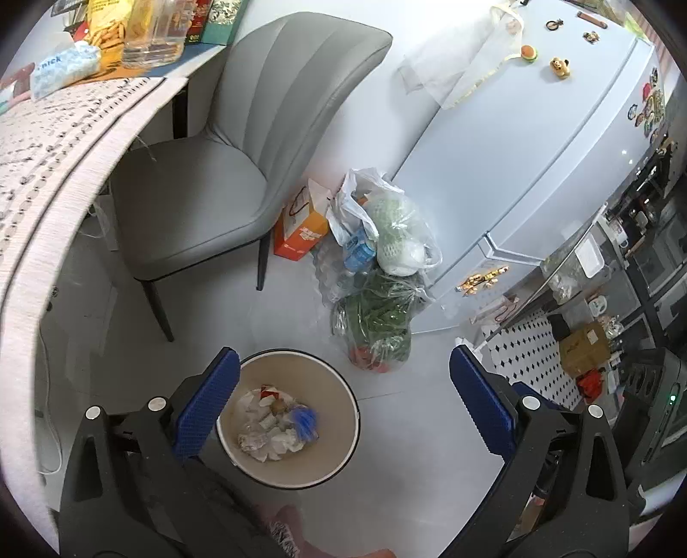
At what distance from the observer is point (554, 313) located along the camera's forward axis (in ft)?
5.915

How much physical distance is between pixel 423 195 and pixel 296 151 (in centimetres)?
56.3

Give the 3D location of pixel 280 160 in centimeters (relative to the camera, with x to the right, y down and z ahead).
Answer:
(-13.2, -24.0, 50.7)

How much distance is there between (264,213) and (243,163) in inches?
8.59

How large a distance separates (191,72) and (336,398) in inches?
24.56

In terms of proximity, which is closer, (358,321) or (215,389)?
(215,389)

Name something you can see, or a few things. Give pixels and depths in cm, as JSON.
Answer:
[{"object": "round beige trash bin", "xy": [330, 446], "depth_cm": 43.4}]

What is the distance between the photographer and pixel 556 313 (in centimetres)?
179.7

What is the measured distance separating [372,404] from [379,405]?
0.091 feet

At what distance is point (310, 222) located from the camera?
3.013ft

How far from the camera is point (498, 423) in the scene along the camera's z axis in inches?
2.59

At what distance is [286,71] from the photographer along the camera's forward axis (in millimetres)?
505

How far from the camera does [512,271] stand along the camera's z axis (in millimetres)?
820

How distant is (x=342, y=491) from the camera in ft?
2.168

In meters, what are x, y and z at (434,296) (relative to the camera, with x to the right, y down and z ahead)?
(0.297, 0.070, 0.822)

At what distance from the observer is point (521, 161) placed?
52.6cm

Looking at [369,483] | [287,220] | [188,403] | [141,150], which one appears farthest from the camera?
[287,220]

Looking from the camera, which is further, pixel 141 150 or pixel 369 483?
pixel 369 483
